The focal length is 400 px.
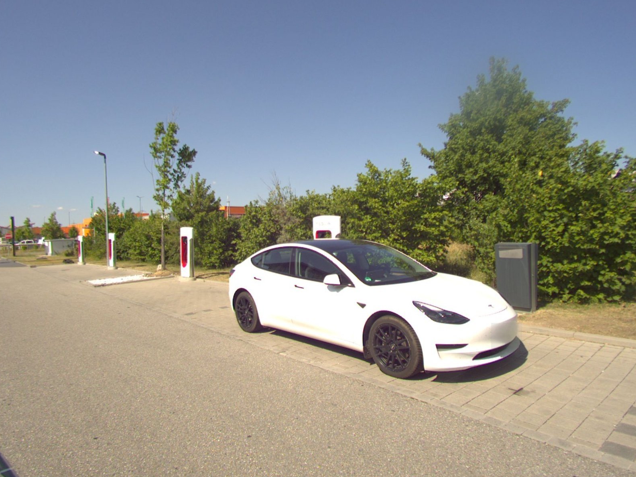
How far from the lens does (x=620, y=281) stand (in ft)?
22.7

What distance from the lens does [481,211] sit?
10822 mm

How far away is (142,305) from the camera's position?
935 centimetres

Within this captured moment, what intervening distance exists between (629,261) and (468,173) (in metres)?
4.59

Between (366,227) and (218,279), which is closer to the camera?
(366,227)

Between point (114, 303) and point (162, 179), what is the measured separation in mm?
7229

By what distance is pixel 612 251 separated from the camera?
6947 millimetres

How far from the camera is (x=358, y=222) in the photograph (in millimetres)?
10049

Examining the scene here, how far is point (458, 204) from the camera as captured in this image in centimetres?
1194

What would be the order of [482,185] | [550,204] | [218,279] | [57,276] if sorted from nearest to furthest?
[550,204]
[482,185]
[218,279]
[57,276]

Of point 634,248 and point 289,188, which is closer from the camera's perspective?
point 634,248

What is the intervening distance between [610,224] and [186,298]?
350 inches

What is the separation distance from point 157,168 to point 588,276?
1428 centimetres

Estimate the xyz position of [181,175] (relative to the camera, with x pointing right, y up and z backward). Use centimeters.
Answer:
(-580, 258, -1658)

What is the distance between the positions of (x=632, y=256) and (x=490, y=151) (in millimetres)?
4793

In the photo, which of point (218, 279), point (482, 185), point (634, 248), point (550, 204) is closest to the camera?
point (634, 248)

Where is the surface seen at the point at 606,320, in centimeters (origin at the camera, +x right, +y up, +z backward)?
(401, -111, -589)

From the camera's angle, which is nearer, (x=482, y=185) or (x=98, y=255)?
(x=482, y=185)

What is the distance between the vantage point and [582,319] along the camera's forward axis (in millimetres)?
6037

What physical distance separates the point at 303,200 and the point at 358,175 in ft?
6.58

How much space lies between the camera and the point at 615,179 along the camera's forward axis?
23.9 ft

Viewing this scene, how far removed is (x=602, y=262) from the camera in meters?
6.94

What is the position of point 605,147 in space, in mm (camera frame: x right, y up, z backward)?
(4872, 1515, -7177)
